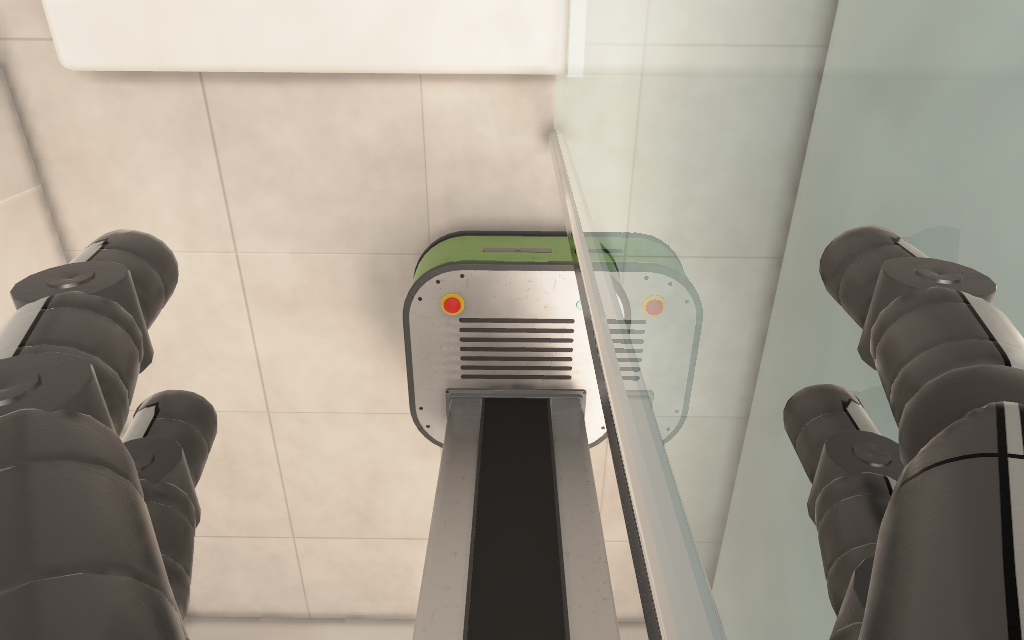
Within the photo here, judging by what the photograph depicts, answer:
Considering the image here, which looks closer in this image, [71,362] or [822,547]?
[71,362]

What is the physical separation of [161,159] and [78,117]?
177 mm

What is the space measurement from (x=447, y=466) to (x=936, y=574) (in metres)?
1.137

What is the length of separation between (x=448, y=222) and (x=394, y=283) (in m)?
0.202

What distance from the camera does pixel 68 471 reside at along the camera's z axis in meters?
0.061

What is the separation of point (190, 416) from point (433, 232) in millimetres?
1354

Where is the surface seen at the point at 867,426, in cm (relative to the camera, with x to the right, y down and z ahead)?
(7.2, 2.2, 13.1)

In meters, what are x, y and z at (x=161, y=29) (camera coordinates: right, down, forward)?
(-0.649, -0.538, 1.194)

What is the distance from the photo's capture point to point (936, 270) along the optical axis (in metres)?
0.104

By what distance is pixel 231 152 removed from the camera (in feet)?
4.549

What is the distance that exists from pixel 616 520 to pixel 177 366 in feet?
4.136

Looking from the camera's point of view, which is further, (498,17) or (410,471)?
(410,471)

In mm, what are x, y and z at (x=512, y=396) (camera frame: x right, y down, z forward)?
(1, 160, 1348)

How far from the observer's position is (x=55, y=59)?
1303 mm

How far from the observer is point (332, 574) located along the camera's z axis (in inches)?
77.71

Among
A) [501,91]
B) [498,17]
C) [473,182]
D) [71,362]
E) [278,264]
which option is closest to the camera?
[71,362]

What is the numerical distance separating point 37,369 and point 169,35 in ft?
4.500

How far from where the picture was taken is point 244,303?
61.11 inches

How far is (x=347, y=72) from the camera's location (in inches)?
48.84

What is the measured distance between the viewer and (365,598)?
202.2 cm

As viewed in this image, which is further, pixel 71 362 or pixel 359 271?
pixel 359 271

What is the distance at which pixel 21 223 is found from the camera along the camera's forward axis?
1.365 m

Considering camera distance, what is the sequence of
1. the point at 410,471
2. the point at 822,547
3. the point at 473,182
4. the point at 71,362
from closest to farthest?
the point at 71,362 → the point at 822,547 → the point at 473,182 → the point at 410,471
